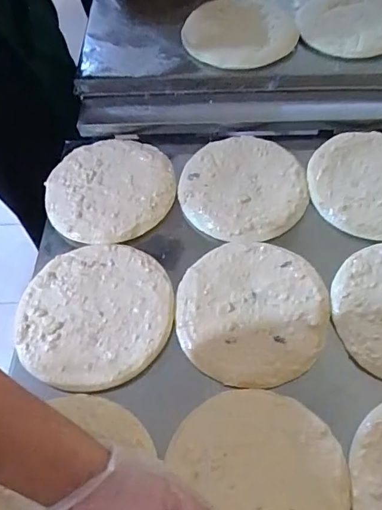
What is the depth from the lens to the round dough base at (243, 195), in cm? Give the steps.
Opposite edges: (177, 189), (308, 189)
Real span across the view ≈ 20.5 cm
Apparent span = 308 - 177 = 131 px
Focal length ≈ 440 px
Depth = focal length × real span / apparent span = 440 × 20.5 / 131 = 68.9 cm
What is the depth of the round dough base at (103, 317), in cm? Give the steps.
Opposite edges: (15, 315), (174, 315)
Real span across the view ≈ 21.4 cm
Apparent span = 174 - 15 = 159 px
Depth = focal length × real span / apparent span = 440 × 21.4 / 159 = 59.2 cm
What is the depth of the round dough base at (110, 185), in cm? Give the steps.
Opposite edges: (45, 189), (177, 189)
Real span across the view ≈ 20.5 cm
Apparent span = 177 - 45 = 132 px
Depth = focal length × real span / apparent span = 440 × 20.5 / 132 = 68.3 cm
